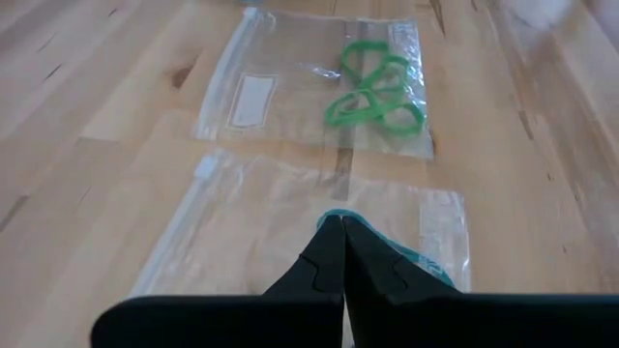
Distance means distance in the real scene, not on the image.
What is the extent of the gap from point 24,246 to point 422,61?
29.8 cm

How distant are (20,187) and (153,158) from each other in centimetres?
7.2

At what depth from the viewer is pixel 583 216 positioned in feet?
0.61

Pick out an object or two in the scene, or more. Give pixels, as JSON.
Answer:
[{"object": "teal rubber band", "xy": [417, 261]}, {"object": "green rubber bands", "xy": [372, 89]}, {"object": "clear plastic bag", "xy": [289, 232]}]

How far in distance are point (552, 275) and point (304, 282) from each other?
6.59 inches

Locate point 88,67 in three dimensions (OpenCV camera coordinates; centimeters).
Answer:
(-17.5, -8.6, 24.2)

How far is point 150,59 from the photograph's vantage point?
0.25 meters

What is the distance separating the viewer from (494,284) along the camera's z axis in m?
0.16

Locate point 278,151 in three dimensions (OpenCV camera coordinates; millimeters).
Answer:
(-22, -17, 203)

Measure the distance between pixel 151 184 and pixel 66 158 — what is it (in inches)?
2.37

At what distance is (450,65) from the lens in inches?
10.54

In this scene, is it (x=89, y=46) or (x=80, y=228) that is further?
(x=89, y=46)

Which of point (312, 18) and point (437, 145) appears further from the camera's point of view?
point (312, 18)

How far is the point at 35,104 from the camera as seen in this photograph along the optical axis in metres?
0.22

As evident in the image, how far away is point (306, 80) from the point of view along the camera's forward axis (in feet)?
0.81

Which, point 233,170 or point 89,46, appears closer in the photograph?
point 233,170

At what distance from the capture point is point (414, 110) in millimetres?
233

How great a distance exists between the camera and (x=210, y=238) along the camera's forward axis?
0.544 ft
